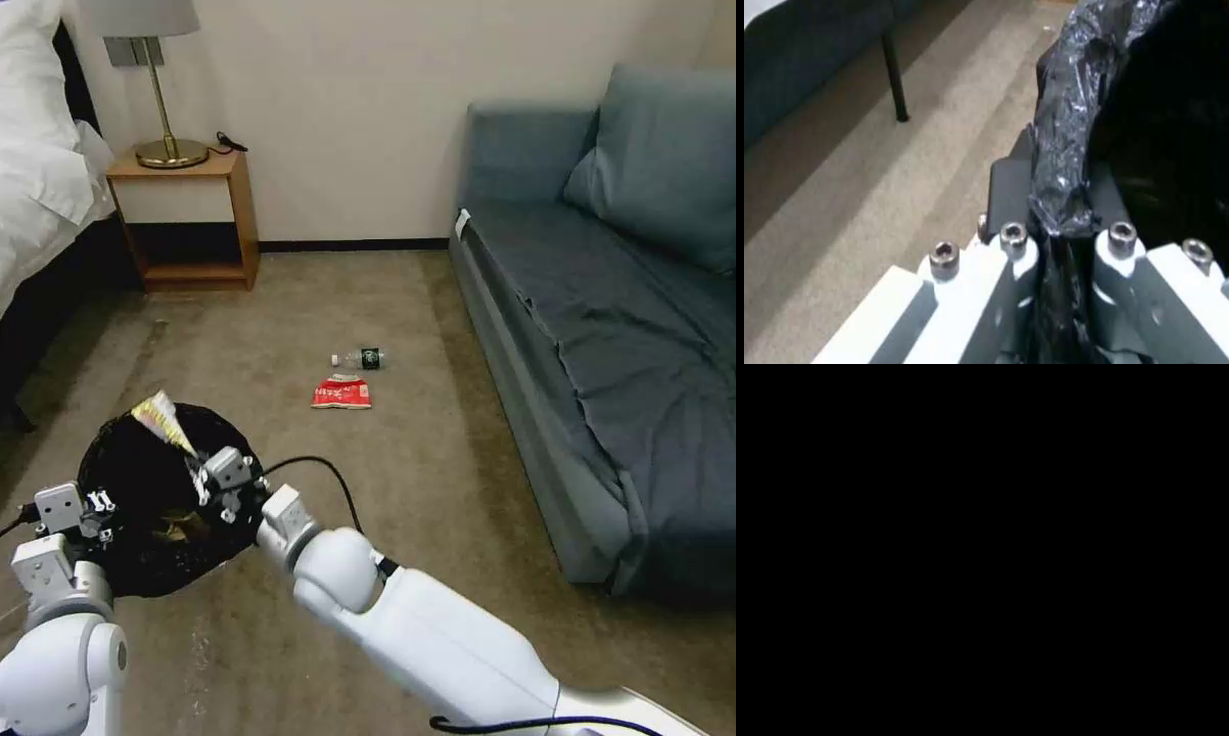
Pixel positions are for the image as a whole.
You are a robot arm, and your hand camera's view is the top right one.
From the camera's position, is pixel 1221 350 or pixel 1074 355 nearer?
pixel 1221 350

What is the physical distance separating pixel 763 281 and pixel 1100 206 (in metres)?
0.654

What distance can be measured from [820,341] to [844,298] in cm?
5.7

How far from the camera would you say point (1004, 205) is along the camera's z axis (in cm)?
10.5

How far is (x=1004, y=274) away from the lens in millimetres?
81

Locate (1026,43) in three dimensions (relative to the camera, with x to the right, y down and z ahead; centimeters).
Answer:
(12.8, -32.6, 106.6)

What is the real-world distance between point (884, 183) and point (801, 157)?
0.211 meters

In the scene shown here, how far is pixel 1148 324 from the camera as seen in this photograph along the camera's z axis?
0.254ft

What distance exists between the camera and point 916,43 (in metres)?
1.093

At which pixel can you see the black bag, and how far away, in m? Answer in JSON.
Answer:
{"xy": [1099, 55], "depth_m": 0.105}

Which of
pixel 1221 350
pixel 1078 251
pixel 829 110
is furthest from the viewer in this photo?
pixel 829 110

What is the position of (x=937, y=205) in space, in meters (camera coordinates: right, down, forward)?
(-0.093, 0.032, 0.686)

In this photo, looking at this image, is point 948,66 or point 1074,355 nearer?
point 1074,355

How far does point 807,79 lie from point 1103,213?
1.879ft

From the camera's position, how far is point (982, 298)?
0.241 ft

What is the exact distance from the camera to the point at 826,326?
55.2cm

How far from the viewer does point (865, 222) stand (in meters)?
0.669

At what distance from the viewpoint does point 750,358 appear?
1.740ft
